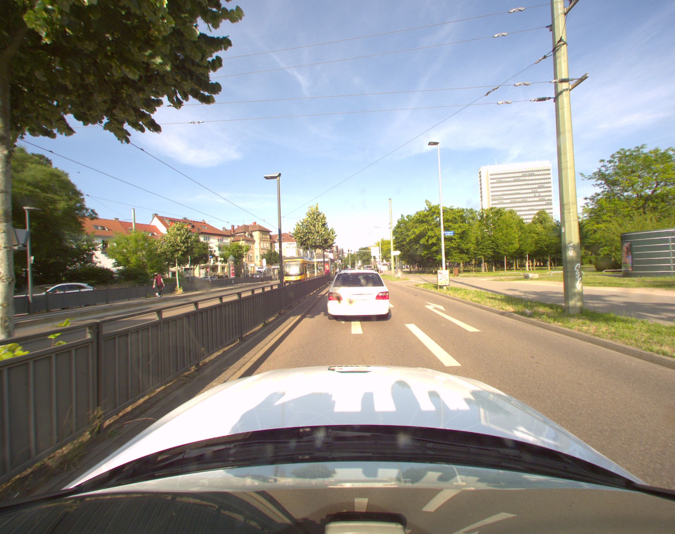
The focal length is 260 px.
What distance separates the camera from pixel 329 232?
68.0 ft

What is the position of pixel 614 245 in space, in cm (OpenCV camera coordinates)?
(2498, -192, 2255)

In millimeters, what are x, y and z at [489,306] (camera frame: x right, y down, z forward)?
(5217, 1317, 8710)

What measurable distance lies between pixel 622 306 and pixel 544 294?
3253 millimetres

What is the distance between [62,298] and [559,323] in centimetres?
1998

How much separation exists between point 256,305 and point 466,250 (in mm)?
33606

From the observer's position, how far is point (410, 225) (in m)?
42.6

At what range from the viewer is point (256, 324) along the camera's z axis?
5944 millimetres

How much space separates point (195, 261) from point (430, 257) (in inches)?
1963

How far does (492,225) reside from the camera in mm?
36619

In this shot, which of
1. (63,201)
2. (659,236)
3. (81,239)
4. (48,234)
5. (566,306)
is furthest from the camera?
(81,239)

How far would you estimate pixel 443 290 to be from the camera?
48.7 feet

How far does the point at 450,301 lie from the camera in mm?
10890

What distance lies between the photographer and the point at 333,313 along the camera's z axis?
6665mm

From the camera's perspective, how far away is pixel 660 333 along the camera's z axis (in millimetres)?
4629

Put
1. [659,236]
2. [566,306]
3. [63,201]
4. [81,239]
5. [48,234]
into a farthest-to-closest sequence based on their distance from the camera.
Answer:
1. [81,239]
2. [48,234]
3. [63,201]
4. [659,236]
5. [566,306]

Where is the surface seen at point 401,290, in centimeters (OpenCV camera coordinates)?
(427, 151, 1698)

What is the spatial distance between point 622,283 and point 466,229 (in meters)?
21.4

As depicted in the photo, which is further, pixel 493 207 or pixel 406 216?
pixel 406 216

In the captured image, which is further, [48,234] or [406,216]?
[406,216]

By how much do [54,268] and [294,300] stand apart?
28.2 m

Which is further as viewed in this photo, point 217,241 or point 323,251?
point 217,241

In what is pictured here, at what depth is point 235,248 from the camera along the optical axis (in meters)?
67.4
